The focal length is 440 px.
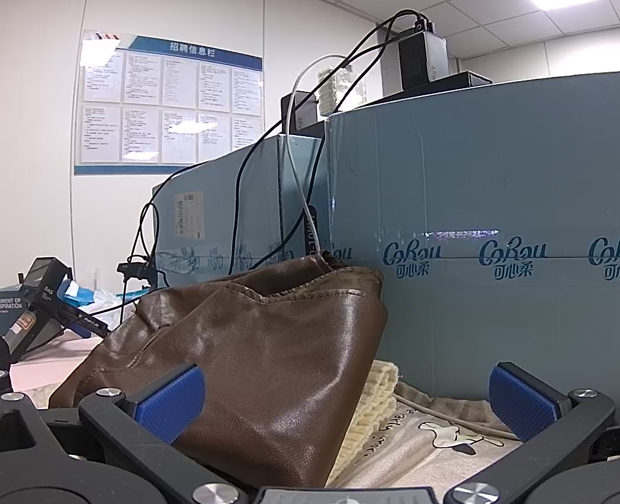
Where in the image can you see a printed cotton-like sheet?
[437, 465]

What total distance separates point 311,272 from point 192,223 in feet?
1.184

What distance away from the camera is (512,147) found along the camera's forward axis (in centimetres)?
30.2

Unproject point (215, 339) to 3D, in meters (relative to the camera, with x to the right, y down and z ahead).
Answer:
(-0.072, 0.066, 0.328)

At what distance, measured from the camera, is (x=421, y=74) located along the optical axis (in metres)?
0.414

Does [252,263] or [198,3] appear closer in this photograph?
[252,263]

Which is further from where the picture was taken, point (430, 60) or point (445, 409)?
point (430, 60)

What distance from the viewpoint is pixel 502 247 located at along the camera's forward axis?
31.1 cm

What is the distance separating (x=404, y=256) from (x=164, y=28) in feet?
7.866

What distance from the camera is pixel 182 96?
2292 mm

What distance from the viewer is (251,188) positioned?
0.521 m

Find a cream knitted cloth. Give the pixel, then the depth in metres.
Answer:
[375,400], 0.293 metres

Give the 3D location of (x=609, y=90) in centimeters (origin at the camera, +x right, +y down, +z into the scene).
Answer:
(21.3, -11.9, 25.0)

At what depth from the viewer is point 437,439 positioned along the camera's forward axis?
275mm

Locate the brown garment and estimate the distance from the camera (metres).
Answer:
[265,359], 0.291 metres

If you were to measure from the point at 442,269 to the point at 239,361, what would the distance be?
6.82 inches

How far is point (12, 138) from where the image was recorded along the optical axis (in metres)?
1.696

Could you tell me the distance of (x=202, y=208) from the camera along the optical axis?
64.6 cm

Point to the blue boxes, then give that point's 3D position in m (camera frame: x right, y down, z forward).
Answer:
[567, 199], at (0.184, -0.039, 0.278)

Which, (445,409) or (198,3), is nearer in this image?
(445,409)

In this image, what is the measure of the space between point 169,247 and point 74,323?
22.0 centimetres
